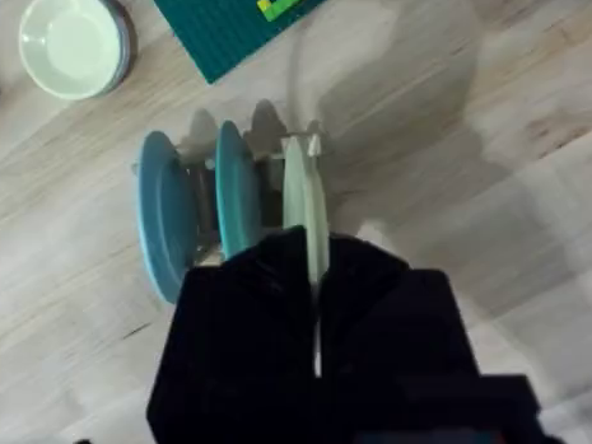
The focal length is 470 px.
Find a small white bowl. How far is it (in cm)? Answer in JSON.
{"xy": [73, 34], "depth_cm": 34.8}
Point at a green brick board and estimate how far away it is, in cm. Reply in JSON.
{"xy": [223, 29], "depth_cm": 34.3}
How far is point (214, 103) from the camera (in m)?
0.357
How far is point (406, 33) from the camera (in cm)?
32.9
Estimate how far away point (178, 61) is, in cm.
35.5
